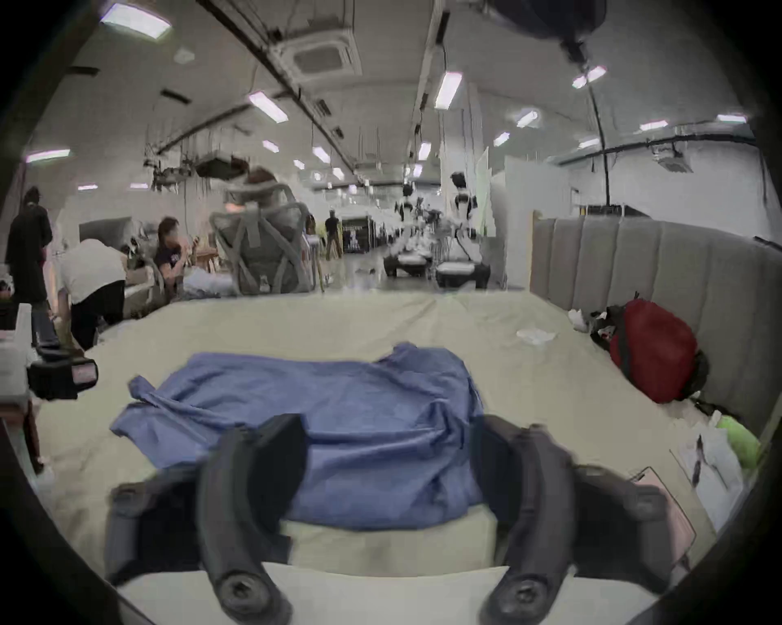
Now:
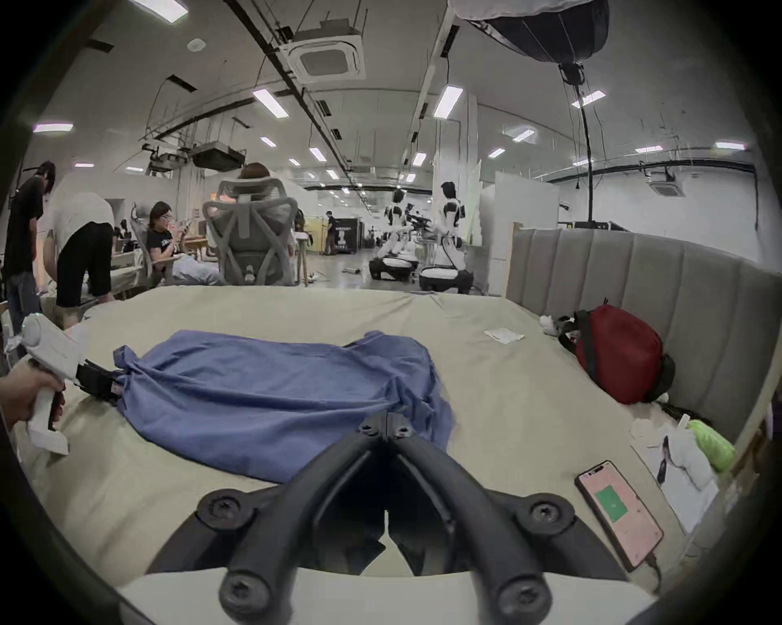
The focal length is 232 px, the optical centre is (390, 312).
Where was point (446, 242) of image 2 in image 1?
[460, 234]
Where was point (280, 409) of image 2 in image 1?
[314, 444]
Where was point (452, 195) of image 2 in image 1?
[462, 186]
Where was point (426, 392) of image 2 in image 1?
[469, 412]
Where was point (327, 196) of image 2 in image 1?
[335, 196]
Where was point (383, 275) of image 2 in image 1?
[398, 272]
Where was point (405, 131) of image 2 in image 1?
[407, 123]
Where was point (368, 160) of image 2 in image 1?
[373, 157]
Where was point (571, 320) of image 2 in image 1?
[602, 316]
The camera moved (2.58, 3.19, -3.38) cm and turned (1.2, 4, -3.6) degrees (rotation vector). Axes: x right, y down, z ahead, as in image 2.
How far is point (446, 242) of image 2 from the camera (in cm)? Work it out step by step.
Same point in image 1: (460, 234)
Lens distortion: small
With the camera's turn undone = (460, 234) rotated by (-1.2, -4, 3.6) degrees = (447, 245)
Parallax in y = 245 - 242 = 3 px, too small to triangulate
Depth by eye ~ 290.1 cm
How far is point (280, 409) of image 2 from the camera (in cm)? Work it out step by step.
Same point in image 1: (314, 444)
Lens distortion: too large to triangulate
Depth by eye ~ 27.8 cm
